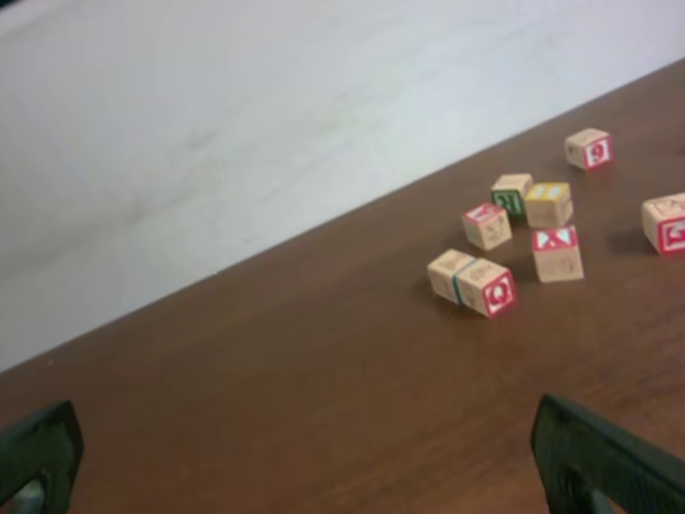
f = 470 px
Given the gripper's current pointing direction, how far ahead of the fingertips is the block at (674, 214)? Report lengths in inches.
The along-axis distance from the fingertips to the block at (674, 214) works out to 9.3 in.
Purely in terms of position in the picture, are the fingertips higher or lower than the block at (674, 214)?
In the picture, the fingertips appear lower than the block at (674, 214).
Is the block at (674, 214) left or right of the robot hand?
The lateral correction needed for the block at (674, 214) is to the right.
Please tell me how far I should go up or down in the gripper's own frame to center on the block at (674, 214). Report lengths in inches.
The up/down offset of the block at (674, 214) from the tool axis, in the gripper's frame, is 1.7 in down.
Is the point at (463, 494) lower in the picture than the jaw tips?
Yes.
